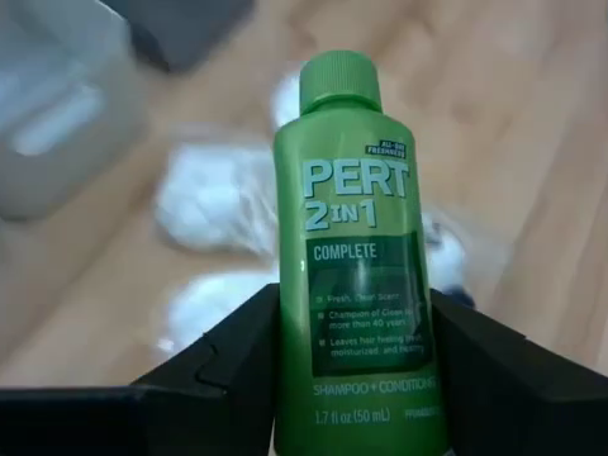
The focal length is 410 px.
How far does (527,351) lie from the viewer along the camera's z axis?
6.9cm

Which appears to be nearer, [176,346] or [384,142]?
[384,142]

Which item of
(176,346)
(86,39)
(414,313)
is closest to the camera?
(414,313)

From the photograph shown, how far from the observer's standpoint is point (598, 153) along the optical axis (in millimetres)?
330

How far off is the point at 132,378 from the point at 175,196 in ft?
0.369

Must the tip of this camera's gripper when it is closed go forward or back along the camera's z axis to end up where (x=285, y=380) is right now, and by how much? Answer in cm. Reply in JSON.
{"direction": "back", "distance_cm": 2.4}

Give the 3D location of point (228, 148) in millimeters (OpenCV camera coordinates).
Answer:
(-55, -58, 301)

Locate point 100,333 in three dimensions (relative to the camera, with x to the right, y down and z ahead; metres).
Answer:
(-0.122, 0.064, 0.248)

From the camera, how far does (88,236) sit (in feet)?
0.903

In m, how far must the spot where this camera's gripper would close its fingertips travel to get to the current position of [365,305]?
0.028

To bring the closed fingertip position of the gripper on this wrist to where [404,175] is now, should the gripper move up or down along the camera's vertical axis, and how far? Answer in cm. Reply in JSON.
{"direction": "up", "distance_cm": 3.2}

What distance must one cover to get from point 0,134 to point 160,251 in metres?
0.106

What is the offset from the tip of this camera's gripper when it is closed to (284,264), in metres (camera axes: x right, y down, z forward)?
(-0.017, -0.012, -0.017)

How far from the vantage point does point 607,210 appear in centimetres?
30.6

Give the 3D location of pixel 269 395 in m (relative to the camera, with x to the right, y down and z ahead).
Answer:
(-0.007, 0.035, 0.086)

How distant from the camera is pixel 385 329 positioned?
0.081 metres

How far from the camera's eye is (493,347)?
0.231 ft

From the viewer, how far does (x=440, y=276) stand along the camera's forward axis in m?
0.236

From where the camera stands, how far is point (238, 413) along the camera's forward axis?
0.064 m

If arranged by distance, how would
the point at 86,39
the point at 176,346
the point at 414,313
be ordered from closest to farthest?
the point at 414,313 → the point at 176,346 → the point at 86,39

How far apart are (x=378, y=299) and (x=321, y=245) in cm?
1.6

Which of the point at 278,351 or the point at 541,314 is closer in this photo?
the point at 278,351

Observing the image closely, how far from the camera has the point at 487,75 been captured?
0.362 meters

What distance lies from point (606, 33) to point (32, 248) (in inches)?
21.01

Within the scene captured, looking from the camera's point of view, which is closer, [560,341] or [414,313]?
[414,313]

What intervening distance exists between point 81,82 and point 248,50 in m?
0.163

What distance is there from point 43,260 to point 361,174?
0.833 feet
